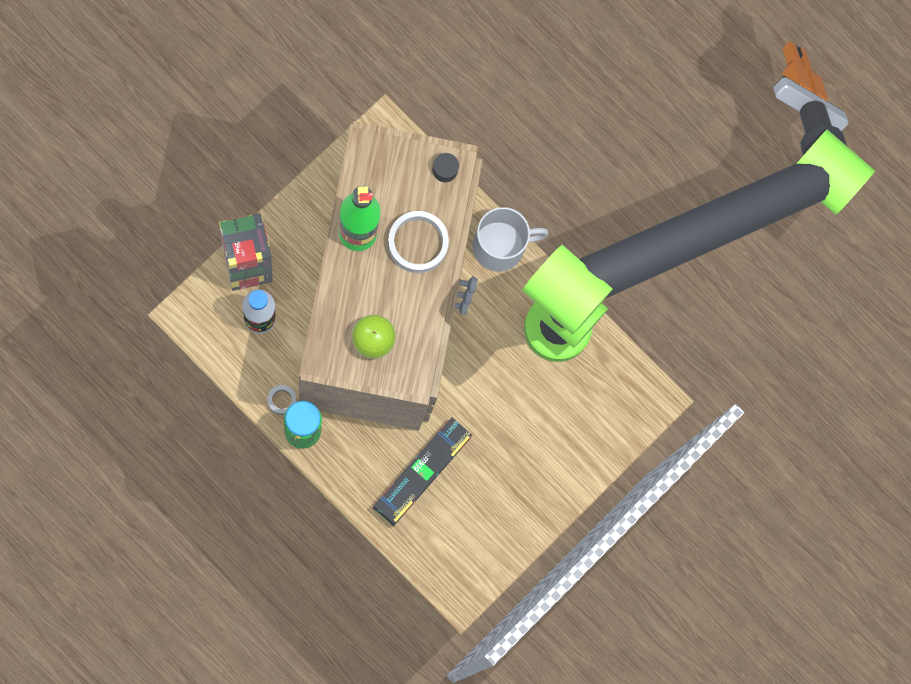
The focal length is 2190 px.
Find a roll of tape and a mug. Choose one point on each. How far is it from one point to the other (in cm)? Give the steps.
Roll of tape: pixel (422, 217), depth ≈ 339.9 cm
Mug: pixel (503, 239), depth ≈ 370.0 cm
Gap across the image ≈ 13.5 cm
Depth gap = 370.0 - 339.9 = 30.1 cm
Distance = √(gap across the image² + depth gap²) = √(13.5² + 30.1²) = 33.0 cm
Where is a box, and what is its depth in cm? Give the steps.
Location: (246, 251)
Edge pixels: (225, 256), (269, 247)
Size in the image = √((269 - 225)² + (256 - 247)²) = 45 px
Real size ≈ 7.0 cm
Depth = focal length · real size / size in the image = 2190 · 7.0 / 45 = 340.7 cm
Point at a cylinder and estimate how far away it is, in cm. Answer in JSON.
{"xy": [445, 167], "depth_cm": 340.5}
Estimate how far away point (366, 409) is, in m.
3.52
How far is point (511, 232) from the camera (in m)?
3.70
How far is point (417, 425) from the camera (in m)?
3.58
